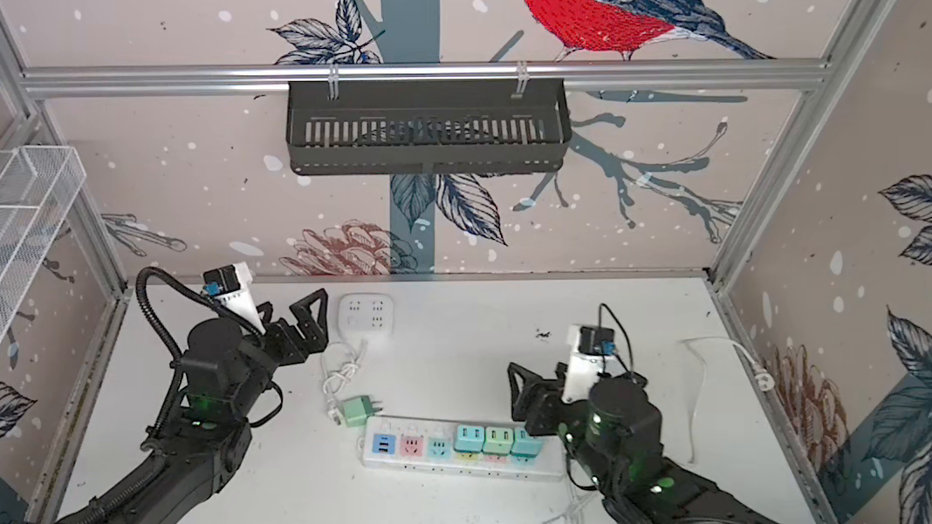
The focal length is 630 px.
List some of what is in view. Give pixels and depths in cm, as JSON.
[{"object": "white square power strip", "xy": [368, 314], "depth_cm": 114.7}, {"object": "black hanging wire basket", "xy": [333, 127], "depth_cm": 95.8}, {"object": "white power strip cable", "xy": [763, 381], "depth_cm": 110.8}]
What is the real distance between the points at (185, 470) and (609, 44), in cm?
83.5
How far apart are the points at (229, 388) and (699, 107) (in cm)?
85.2
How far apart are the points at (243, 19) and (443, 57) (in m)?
0.297
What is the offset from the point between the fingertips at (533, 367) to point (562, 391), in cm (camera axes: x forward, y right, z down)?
-10.1, 1.0, 2.2
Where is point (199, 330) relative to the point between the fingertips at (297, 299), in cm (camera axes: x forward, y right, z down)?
-18.2, -7.8, 4.3
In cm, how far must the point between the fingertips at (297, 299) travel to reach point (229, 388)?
21.1
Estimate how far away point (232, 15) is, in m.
0.905
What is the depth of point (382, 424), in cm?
99.0
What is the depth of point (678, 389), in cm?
106.9
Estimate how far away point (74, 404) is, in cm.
111.9
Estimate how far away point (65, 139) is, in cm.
104.0
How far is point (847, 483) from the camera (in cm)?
93.6
